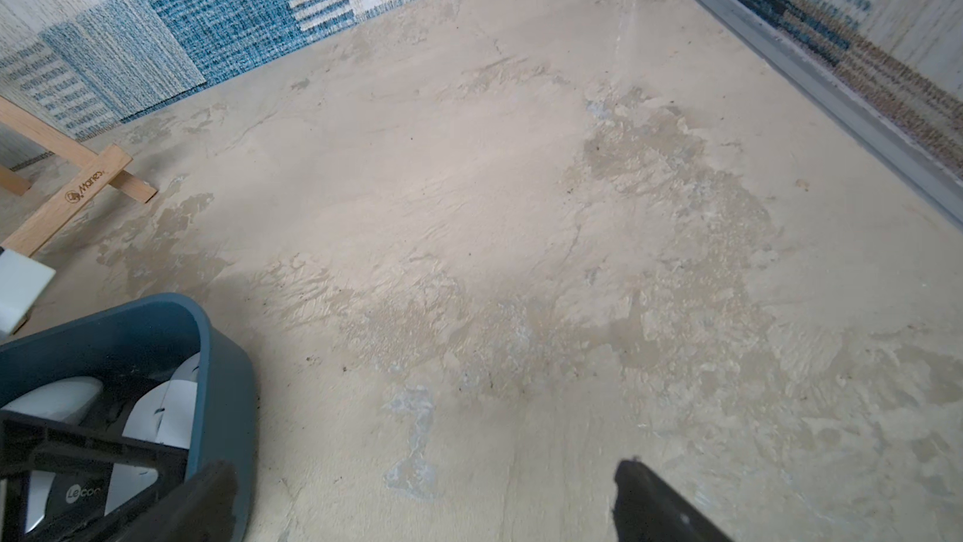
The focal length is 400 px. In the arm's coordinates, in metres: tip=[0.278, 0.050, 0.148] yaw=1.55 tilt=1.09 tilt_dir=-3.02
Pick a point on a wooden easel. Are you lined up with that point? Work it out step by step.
Wooden easel: at (101, 166)
Where the gripper would land, going straight down: (496, 523)
Error right in the image ~ -0.327 m
Error up in the image ~ 0.256 m
Image right, in the arm's axes = (cos(yaw), sin(yaw)) = (cos(1.55), sin(1.55)) = (0.021, 1.000)
Image up, in the arm's axes = (-sin(yaw), cos(yaw)) = (-1.000, 0.021)
Move = error right * image right + error up * image up = -0.327 * (0.021, 1.000) + 0.256 * (-1.000, 0.021) = (-0.263, -0.322) m
New position = tip + move = (0.278, 0.050) + (-0.263, -0.322) = (0.015, -0.272) m
Length of the move = sqrt((-0.263)**2 + (-0.322)**2) = 0.416 m
Lined up (within 0.02 m)? 0.416 >= 0.02, so no
